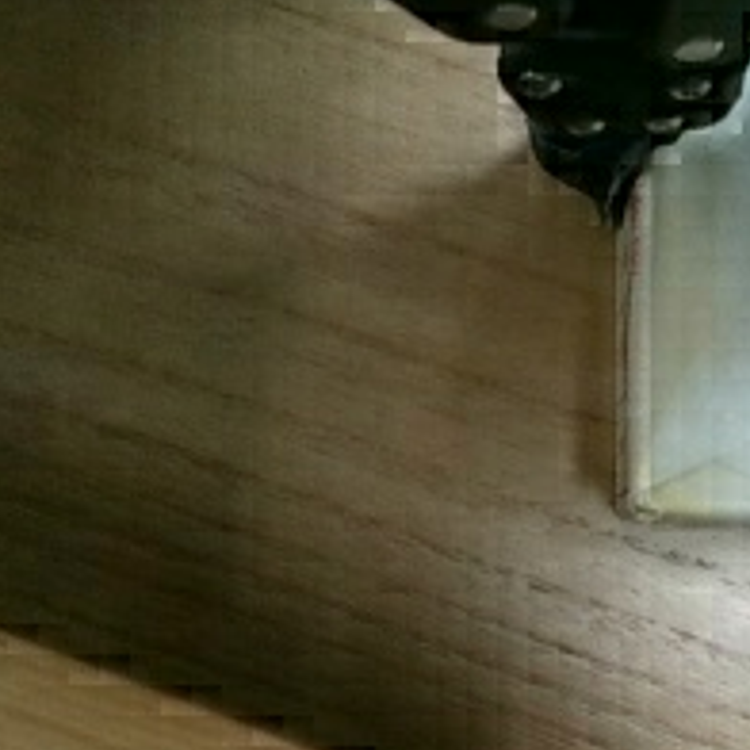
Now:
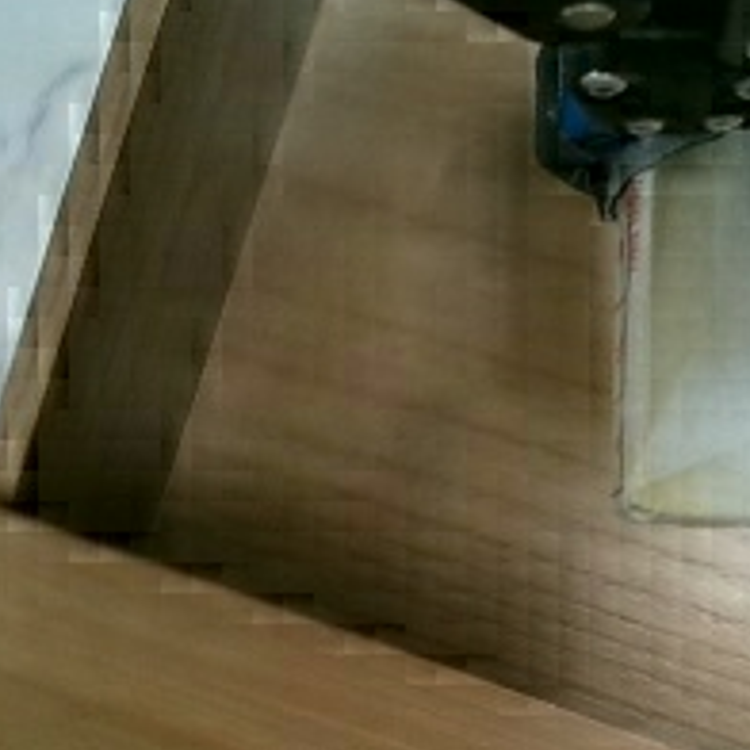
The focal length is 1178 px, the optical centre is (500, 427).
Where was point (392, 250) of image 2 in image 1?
[211, 38]
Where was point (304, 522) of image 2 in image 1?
[40, 474]
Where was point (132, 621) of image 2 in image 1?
out of view
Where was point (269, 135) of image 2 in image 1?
out of view
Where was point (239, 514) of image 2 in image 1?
out of view
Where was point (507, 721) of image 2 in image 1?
out of view
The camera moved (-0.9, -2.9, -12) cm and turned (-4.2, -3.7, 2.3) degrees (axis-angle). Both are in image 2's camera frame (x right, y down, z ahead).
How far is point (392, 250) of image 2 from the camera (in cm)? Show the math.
Same point in image 1: (211, 38)
Lens distortion: small
Without the rotation = (211, 38) rotated by (4.2, 3.7, -2.3) degrees = (267, -43)
Parallax in y = -43 - 250 = -293 px
Pixels from centre = -43 - 427 = -470 px
Depth = (focal length * move down - pixels from centre * move ahead) / parallax = (1178 * (-2.9) - (-470) * (-12)) / (-293) = (-3416.2 - 5640) / (-293) = -9056.2 / (-293) = 30.9 cm
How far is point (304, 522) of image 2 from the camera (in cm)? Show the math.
Same point in image 1: (40, 474)
Lens distortion: small
Without the rotation = (40, 474) rotated by (4.2, 3.7, -2.3) degrees = (126, 404)
Parallax in x = 126 - 304 = -178 px
Pixels from centre = 126 - 500 = -374 px
Depth = (focal length * move right - pixels from centre * move ahead) / parallax = (1178 * (-0.9) - (-374) * (-12)) / (-178) = (-1060.2 - 4488) / (-178) = -5548.2 / (-178) = 31.2 cm
